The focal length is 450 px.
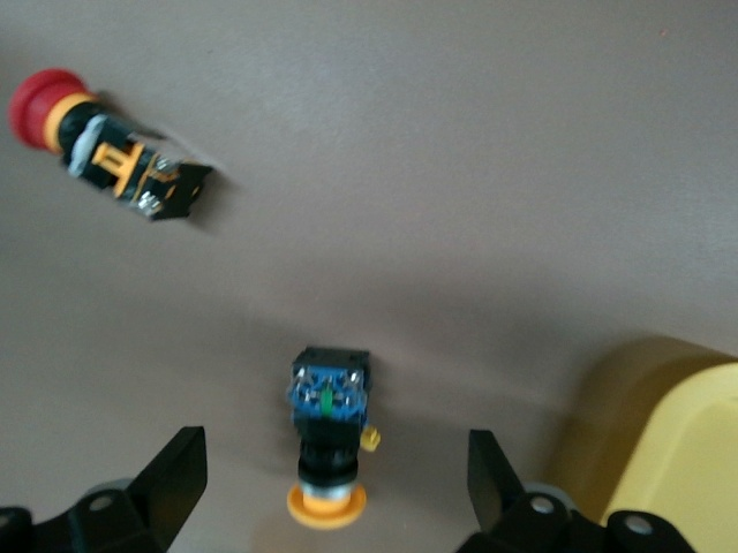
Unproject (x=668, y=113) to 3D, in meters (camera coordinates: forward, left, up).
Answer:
(0.190, -0.127, 0.071)

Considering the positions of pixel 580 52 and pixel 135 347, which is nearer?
pixel 580 52

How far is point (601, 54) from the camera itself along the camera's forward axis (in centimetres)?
18.9

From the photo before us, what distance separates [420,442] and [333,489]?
0.05m

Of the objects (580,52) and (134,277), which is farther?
(134,277)

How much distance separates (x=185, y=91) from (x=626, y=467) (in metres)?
0.26

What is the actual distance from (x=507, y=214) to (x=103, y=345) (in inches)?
8.58

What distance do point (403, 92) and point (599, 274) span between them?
122 mm

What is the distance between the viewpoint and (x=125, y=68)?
0.688 feet

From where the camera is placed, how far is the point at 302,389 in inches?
7.70

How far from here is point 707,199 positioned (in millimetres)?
193

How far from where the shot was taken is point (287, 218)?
0.703 feet

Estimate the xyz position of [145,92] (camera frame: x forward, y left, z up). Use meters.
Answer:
(0.211, 0.108, 0.089)

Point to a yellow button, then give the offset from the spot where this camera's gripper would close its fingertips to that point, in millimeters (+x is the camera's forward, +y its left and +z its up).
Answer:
(329, 444), offset (37, 8, -15)

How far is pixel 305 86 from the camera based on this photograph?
0.20 metres

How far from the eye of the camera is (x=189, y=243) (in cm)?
22.2

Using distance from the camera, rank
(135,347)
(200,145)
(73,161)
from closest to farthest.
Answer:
(73,161) < (200,145) < (135,347)

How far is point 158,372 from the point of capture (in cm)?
23.5
